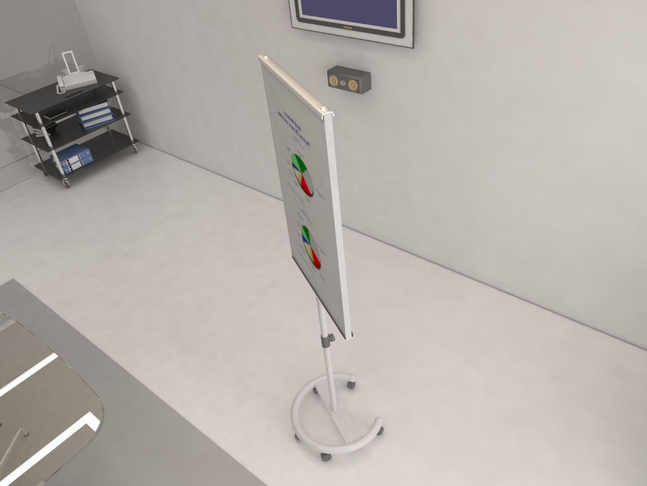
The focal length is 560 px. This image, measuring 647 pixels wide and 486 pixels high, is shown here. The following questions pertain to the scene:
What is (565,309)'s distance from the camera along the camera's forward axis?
3767mm

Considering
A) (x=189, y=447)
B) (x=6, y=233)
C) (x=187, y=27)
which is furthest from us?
(x=6, y=233)

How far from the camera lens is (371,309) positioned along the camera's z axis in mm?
4028

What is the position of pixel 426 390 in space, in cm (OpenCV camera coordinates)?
(63, 90, 343)

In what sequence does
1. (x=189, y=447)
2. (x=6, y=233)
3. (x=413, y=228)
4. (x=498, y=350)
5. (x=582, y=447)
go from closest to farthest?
(x=582, y=447)
(x=189, y=447)
(x=498, y=350)
(x=413, y=228)
(x=6, y=233)

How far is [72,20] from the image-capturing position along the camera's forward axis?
586cm

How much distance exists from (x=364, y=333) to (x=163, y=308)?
155cm

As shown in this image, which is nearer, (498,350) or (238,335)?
(498,350)

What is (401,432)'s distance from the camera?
10.6 ft

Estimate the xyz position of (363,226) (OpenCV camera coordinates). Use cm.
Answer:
(34, -13, 469)

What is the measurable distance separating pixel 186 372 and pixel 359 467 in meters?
1.34

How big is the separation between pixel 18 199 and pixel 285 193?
4.28 m

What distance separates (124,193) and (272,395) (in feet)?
10.1

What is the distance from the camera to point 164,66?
5382 millimetres

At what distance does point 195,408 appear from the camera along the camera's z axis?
348cm

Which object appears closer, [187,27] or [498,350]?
[498,350]

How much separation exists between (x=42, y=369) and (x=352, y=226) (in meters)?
2.67

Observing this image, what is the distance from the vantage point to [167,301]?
4.29 m

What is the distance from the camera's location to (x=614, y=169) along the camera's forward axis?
3051mm

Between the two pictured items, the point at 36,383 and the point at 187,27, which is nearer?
the point at 36,383

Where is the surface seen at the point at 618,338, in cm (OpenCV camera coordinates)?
(190, 62, 360)

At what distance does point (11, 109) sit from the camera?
5696 millimetres

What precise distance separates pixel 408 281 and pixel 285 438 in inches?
60.6
